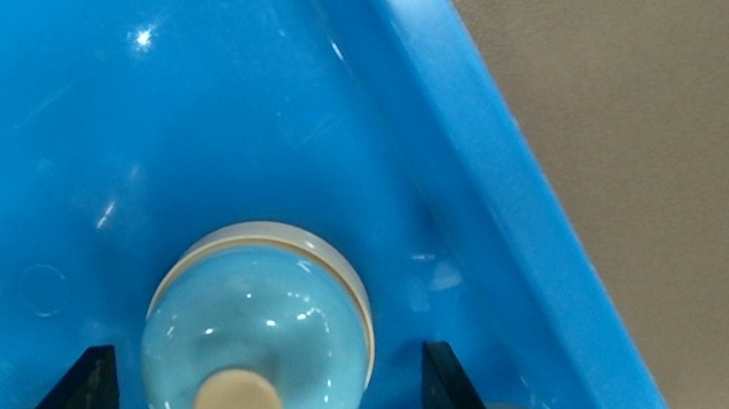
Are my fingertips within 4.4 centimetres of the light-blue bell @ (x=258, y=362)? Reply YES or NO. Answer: NO
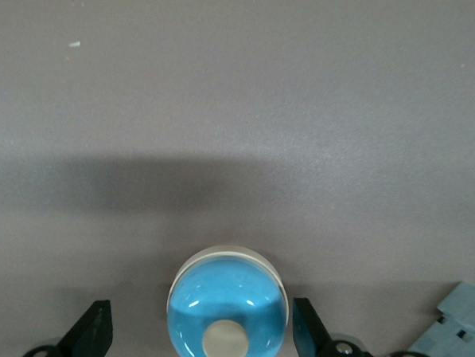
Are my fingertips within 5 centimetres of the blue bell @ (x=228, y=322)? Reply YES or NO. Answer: YES
